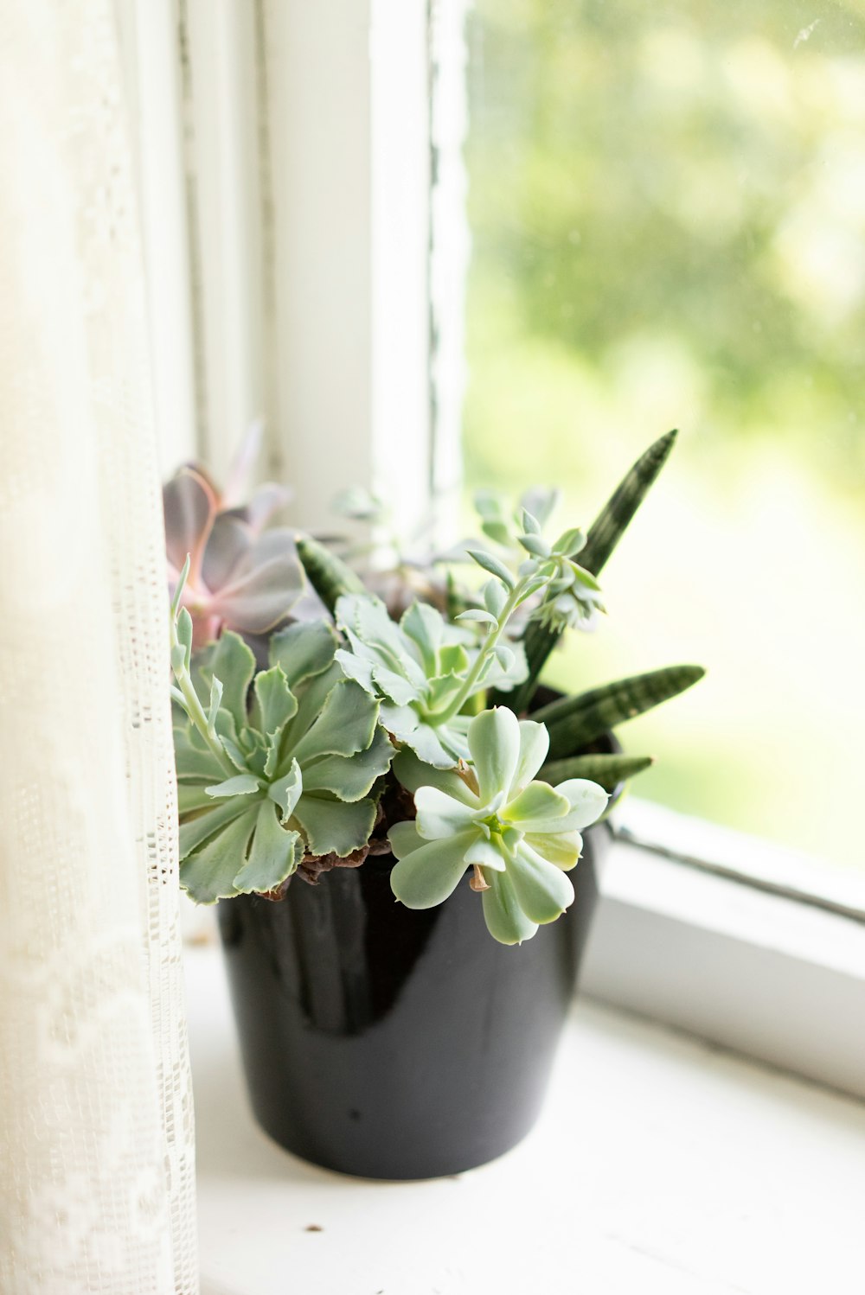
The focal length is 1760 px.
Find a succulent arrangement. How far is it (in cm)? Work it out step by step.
Pixel: (395, 704)
Opposite edges: (174, 693), (695, 681)
Apparent span = √((695 - 174)² + (693 - 681)²) = 521 px
True span ≈ 17.9 cm
Depth = focal length × true span / apparent span = 1760 × 17.9 / 521 = 60.5 cm
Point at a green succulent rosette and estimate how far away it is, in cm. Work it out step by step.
Pixel: (270, 759)
Opposite edges: (252, 891), (293, 624)
Apparent span = √((293 - 252)² + (891 - 624)²) = 270 px
True span ≈ 9.2 cm
Depth = focal length × true span / apparent span = 1760 × 9.2 / 270 = 60.0 cm
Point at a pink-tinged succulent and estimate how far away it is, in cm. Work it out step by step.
Pixel: (229, 557)
Opposite edges: (184, 467), (267, 634)
Apparent span = √((267 - 184)² + (634 - 467)²) = 186 px
True span ≈ 7.0 cm
Depth = focal length × true span / apparent span = 1760 × 7.0 / 186 = 66.2 cm
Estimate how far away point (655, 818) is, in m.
0.836
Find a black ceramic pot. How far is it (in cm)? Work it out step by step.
Pixel: (398, 1018)
Opposite edges: (239, 1030), (568, 1006)
Apparent span = √((568 - 239)² + (1030 - 1006)²) = 330 px
True span ≈ 12.2 cm
Depth = focal length × true span / apparent span = 1760 × 12.2 / 330 = 65.1 cm
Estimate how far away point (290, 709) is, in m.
0.609
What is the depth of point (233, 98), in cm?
76.7
